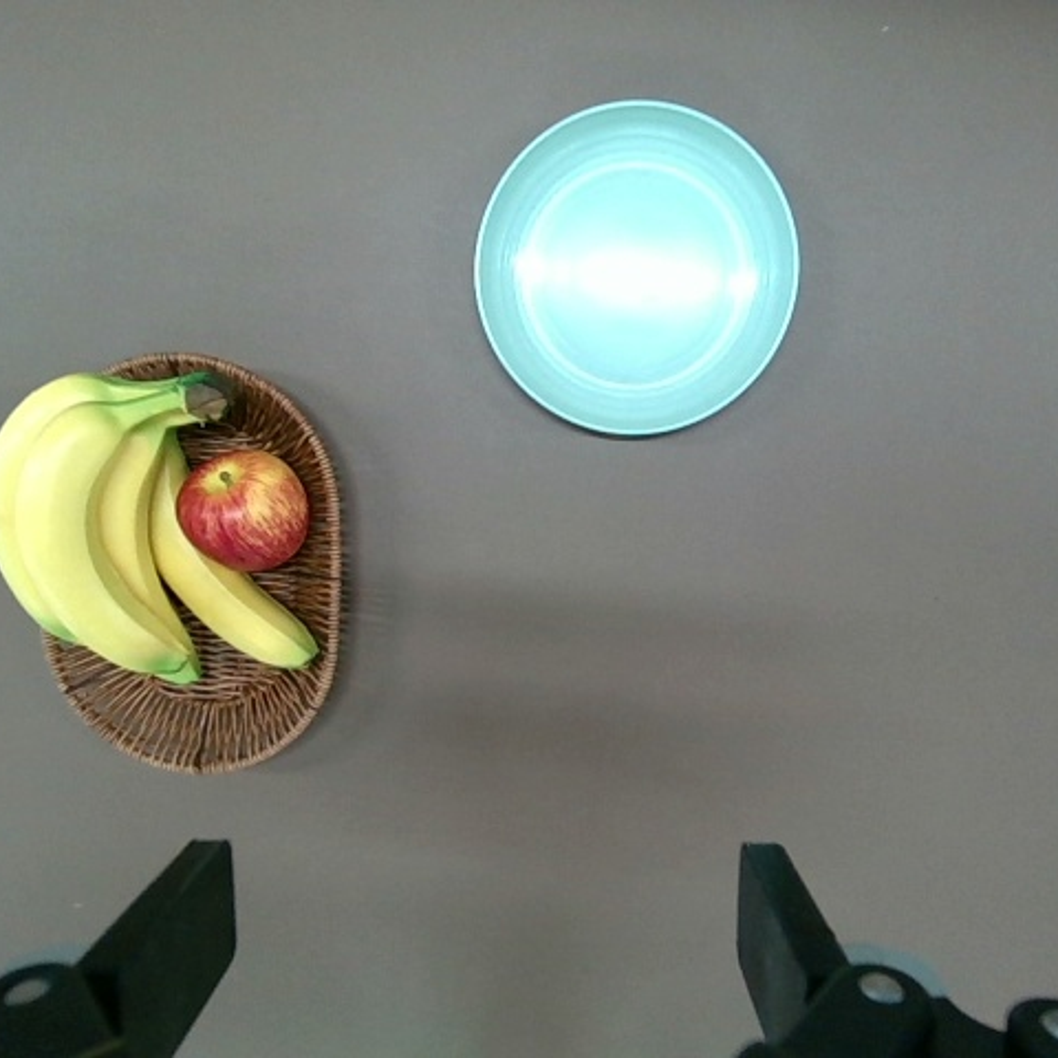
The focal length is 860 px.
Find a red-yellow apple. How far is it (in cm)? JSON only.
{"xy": [243, 505], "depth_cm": 50.9}
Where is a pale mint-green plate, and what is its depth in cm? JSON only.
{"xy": [635, 241], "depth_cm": 53.6}
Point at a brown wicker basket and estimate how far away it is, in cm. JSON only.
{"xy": [234, 717], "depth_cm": 59.3}
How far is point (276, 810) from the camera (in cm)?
61.5
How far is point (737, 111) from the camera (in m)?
0.527
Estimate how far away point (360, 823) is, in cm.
61.2
